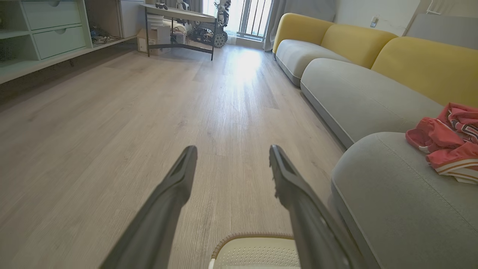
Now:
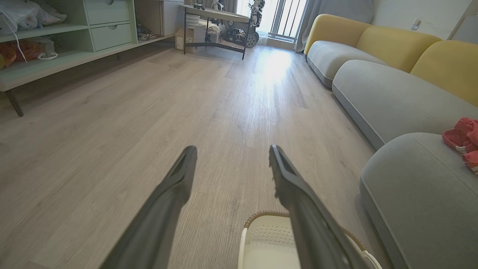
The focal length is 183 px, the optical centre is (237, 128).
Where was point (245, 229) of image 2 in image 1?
[213, 259]
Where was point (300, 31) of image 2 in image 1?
[268, 30]
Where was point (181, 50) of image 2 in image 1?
[145, 52]
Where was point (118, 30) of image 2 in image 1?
[68, 34]
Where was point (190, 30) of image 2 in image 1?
[153, 31]
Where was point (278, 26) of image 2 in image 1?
[245, 25]
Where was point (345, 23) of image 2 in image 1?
[310, 22]
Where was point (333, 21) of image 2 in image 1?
[298, 20]
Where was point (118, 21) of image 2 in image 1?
[66, 24]
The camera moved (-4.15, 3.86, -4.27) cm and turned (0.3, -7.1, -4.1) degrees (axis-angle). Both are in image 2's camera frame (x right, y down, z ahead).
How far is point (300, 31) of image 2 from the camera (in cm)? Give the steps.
In image 1: (268, 30)
Lens distortion: small
With the camera's turn undone = (268, 30) rotated by (-0.3, 7.1, 4.1) degrees = (299, 31)
Parallax in x = 299 - 300 = -1 px, too small to triangulate
Depth ≈ 334.9 cm
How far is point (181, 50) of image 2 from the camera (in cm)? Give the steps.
In image 1: (145, 52)
Lens distortion: small
With the camera's turn undone = (145, 52) rotated by (-0.3, 7.1, 4.1) degrees = (177, 52)
Parallax in x = 177 - 181 = -4 px, too small to triangulate
Depth ≈ 219.1 cm
